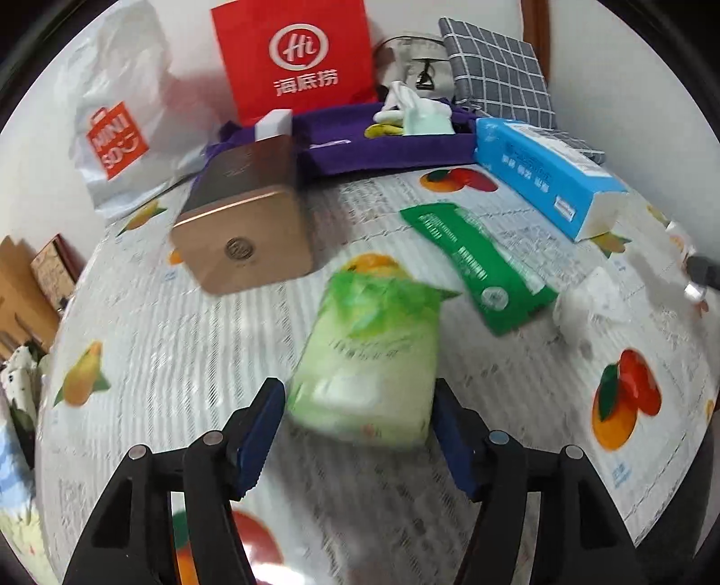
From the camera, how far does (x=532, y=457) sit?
0.215ft

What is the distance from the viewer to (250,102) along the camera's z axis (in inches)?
12.18

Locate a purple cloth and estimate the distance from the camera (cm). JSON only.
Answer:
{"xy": [383, 144], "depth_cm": 22.9}

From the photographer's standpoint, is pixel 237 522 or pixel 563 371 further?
pixel 563 371

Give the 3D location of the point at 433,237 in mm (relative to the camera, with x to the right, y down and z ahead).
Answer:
(54, -52, 183)

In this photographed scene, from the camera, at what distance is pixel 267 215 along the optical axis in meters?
0.139

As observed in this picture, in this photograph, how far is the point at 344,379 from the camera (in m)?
0.103

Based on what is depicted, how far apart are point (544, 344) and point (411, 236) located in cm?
11.5

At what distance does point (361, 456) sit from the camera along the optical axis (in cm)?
10.8

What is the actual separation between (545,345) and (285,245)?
161 millimetres

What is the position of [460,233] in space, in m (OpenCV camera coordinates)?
(0.073, -0.055, 0.178)

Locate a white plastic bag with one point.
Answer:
(117, 135)

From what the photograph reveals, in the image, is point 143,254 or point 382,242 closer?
point 382,242

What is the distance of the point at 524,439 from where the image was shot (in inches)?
4.01

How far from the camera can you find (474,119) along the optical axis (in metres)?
0.290

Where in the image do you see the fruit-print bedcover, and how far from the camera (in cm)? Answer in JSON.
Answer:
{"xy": [158, 360], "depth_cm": 14.6}

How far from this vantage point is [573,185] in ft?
0.495

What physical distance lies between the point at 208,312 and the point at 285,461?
0.110 m

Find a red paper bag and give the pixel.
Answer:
(293, 54)

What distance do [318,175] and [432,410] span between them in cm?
22.1

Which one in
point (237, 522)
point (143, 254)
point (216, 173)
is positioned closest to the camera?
point (237, 522)

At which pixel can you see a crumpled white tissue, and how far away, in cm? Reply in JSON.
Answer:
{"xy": [590, 302], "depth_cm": 12.0}

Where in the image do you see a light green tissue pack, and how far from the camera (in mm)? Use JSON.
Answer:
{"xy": [369, 360], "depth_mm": 107}
